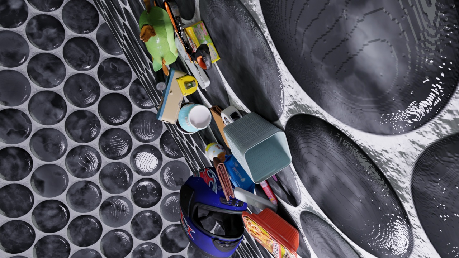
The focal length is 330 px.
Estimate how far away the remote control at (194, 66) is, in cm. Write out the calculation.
Edge pixels: (174, 39), (208, 86)
True size across the line of sight ≈ 15.1 cm
Apparent size = √((208 − 174)² + (86 − 39)²) = 58 px
Depth = focal length × true size / apparent size = 330 × 15.1 / 58 = 85.9 cm
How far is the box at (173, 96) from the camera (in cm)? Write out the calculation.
Edge pixels: (180, 70), (165, 122)
True size across the line of sight ≈ 17.2 cm
Apparent size = √((180 − 165)² + (122 − 70)²) = 54 px
Depth = focal length × true size / apparent size = 330 × 17.2 / 54 = 105.1 cm
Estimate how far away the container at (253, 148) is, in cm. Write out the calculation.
Edge pixels: (243, 116), (276, 173)
True size across the line of sight ≈ 13.2 cm
Apparent size = √((276 − 243)² + (173 − 116)²) = 66 px
Depth = focal length × true size / apparent size = 330 × 13.2 / 66 = 66.0 cm
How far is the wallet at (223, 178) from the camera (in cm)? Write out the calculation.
Edge pixels: (214, 157), (229, 199)
True size across the line of sight ≈ 14.0 cm
Apparent size = √((229 − 214)² + (199 − 157)²) = 45 px
Depth = focal length × true size / apparent size = 330 × 14.0 / 45 = 102.7 cm
